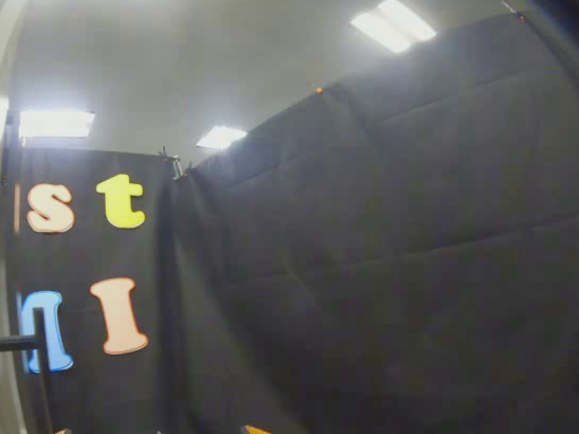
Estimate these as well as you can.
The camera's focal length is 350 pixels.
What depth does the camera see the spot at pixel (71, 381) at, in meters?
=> roughly 0.874 meters
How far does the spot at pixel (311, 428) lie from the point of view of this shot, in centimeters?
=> roughly 83.2 centimeters
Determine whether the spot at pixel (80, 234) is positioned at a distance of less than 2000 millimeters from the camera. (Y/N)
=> Y
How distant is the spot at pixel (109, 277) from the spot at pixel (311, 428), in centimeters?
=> roughly 96.1 centimeters
